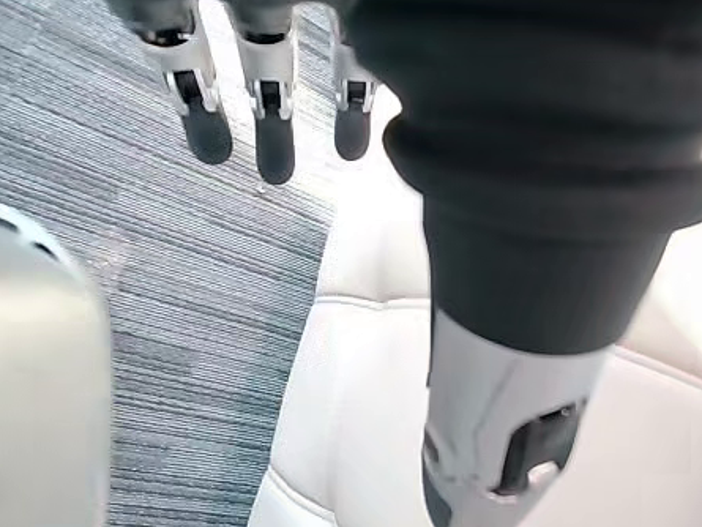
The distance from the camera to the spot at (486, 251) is 6 cm.
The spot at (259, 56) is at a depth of 14 cm.
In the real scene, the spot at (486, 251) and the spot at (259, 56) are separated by 11 cm, point to point.
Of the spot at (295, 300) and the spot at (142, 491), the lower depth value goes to the spot at (142, 491).
